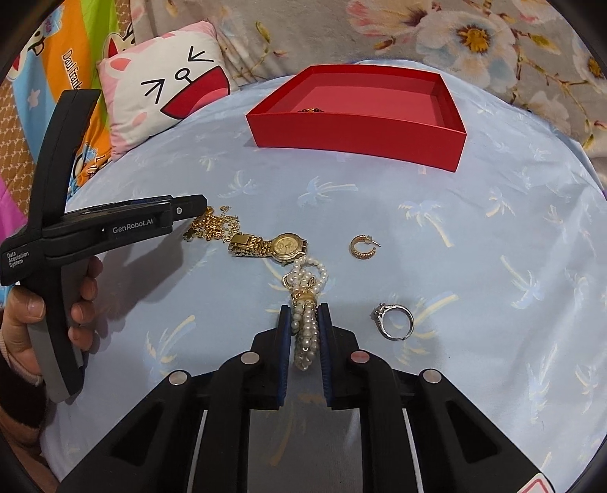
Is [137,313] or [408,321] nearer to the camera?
[408,321]

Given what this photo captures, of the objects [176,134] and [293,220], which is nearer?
[293,220]

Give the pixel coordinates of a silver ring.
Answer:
[395,321]

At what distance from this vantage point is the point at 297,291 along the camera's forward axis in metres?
0.134

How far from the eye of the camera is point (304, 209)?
0.617ft

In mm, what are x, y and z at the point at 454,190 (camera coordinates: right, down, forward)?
(141, -61, 184)

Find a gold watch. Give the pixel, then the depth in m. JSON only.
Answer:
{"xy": [281, 245], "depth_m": 0.160}

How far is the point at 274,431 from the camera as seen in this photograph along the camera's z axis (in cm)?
9.3

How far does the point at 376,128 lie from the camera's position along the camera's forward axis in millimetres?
199

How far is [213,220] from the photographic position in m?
0.193

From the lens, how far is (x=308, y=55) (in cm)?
41.5

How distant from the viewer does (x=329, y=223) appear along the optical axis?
17.5cm

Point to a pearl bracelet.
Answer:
[305,281]

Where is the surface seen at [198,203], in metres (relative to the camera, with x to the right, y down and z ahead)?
(-0.090, -0.044, 0.181)

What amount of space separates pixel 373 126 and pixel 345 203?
3.63 inches

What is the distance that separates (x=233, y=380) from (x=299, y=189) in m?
0.174

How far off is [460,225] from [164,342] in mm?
236

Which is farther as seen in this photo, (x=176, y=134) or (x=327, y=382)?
(x=176, y=134)

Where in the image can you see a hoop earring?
(364,247)

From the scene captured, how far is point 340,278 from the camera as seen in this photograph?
144 millimetres

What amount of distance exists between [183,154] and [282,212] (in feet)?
0.807

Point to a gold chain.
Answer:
(214,226)
